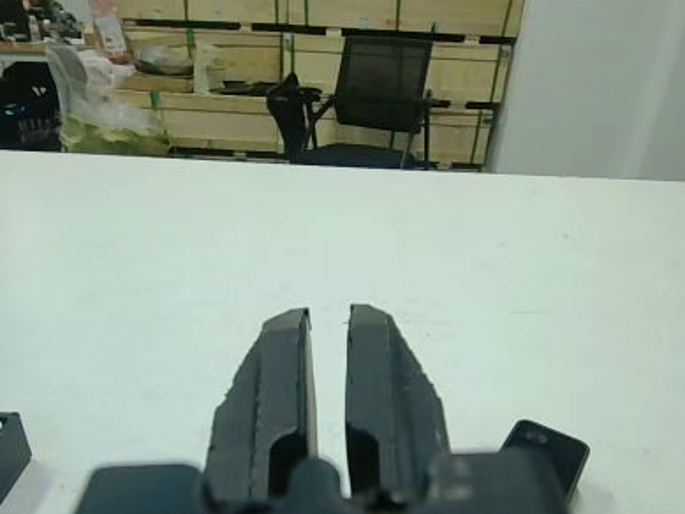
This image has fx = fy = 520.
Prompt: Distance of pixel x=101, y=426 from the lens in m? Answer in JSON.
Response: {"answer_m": 0.208}

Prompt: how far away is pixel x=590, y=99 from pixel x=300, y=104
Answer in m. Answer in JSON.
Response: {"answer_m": 1.269}

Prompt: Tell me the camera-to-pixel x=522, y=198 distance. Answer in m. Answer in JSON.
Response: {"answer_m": 0.584}

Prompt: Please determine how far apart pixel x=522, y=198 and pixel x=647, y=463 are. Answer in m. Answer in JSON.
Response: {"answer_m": 0.408}

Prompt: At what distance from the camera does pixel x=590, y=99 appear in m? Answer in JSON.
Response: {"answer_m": 2.449}

